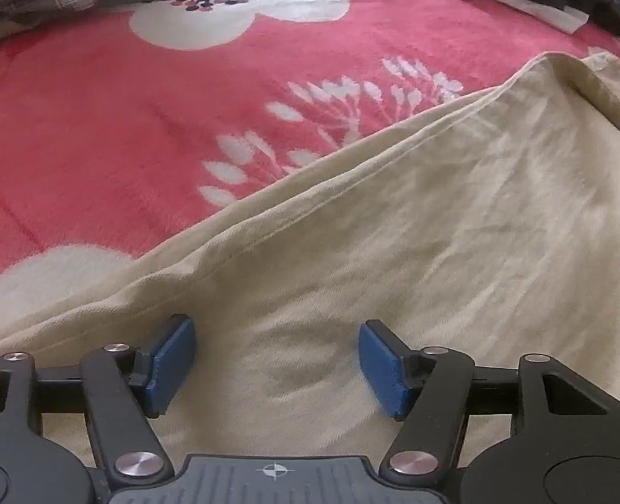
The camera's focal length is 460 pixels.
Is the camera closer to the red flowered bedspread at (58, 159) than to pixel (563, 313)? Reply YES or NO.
NO

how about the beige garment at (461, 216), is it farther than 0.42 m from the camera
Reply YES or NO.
NO

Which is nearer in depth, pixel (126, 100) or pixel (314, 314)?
Looks like pixel (314, 314).

